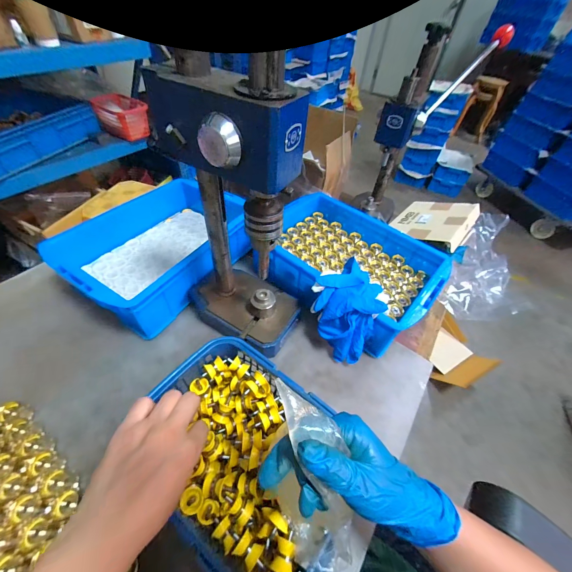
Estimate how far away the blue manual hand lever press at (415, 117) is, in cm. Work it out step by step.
Endpoints: (507, 23), (375, 218)
Real size ≈ 57.5 cm
Size in the image = sqrt((507 - 375)^2 + (218 - 23)^2) = 235 px
Focal length ≈ 260 px
Depth = focal length * real size / size in the image = 260 * 57.5 / 235 = 63.6 cm
